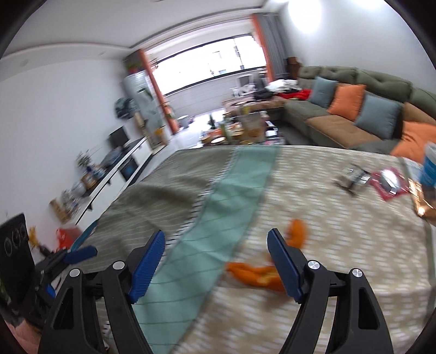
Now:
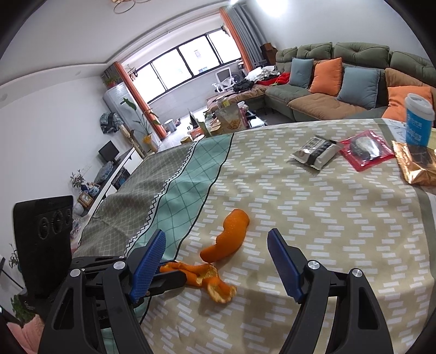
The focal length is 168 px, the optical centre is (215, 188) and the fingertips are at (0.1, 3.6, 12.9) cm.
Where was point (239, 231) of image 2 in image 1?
[300, 239]
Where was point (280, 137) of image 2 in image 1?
[323, 159]
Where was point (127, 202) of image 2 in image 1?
[163, 195]
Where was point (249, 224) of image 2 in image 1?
[306, 233]
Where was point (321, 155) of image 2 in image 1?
[358, 182]
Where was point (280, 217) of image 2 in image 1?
[329, 230]
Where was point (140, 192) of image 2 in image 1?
[180, 187]
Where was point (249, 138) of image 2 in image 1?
[294, 154]
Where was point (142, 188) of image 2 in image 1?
[180, 183]
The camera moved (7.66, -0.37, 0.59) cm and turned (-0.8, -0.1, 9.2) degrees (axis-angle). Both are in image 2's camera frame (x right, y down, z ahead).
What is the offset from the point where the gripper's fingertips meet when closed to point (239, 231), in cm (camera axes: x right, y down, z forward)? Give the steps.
In image 1: (300, 239)
Lens distortion: too large to triangulate
Depth by eye ≈ 14.6 cm
Right of the camera ≈ 2.1 cm
Down from the camera ≈ 3.9 cm
From the fingertips = (right, down, depth) - fingertips = (2.1, 3.9, 14.6) - (0.1, 3.6, 12.9) = (2.0, 0.3, 1.7) cm
Would the fingertips close on that exact spot? no
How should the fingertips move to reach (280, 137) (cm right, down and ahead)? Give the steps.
In image 1: (323, 159)
Lens distortion: too large to triangulate
Depth by eye ≈ 23.8 cm
Right of the camera ≈ 10.1 cm
Down from the camera ≈ -7.8 cm
From the fingertips = (right, down, depth) - fingertips = (10.1, -7.8, 23.8) - (0.1, 3.6, 12.9) = (10.0, -11.4, 10.9) cm
Would the fingertips close on that exact spot? no
